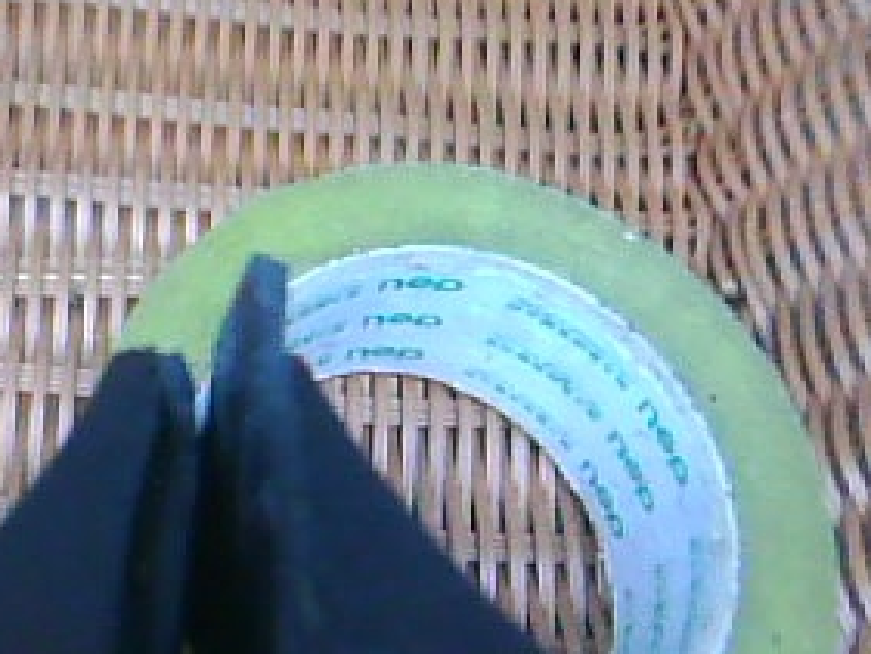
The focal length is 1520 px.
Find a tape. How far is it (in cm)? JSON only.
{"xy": [485, 283], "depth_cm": 24.3}
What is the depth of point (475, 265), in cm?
24.0
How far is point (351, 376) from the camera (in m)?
0.282
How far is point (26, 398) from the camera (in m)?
0.277
